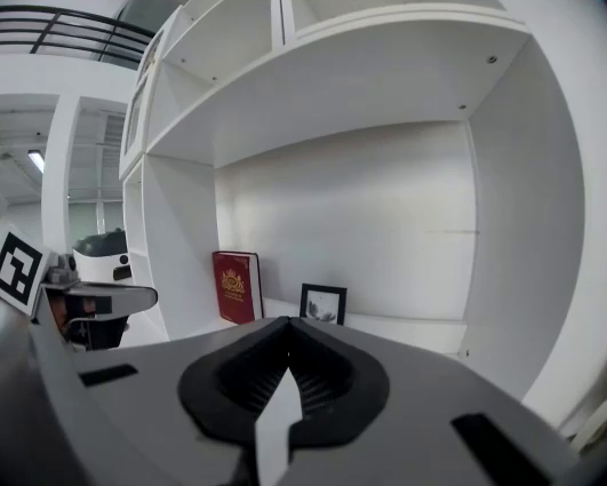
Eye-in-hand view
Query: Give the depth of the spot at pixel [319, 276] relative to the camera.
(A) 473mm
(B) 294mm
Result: A
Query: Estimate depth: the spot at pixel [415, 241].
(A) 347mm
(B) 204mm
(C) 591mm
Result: A
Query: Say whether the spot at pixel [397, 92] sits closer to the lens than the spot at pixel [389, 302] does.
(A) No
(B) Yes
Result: B
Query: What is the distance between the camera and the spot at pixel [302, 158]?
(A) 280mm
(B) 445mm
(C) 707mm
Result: B
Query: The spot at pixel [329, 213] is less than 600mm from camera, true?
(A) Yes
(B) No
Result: A
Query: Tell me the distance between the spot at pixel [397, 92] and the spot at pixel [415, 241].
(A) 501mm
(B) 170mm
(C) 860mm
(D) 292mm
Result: D
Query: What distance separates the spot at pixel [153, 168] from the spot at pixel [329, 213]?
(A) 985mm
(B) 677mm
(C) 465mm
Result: C
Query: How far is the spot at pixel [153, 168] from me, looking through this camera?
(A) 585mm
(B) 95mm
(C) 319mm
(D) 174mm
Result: C
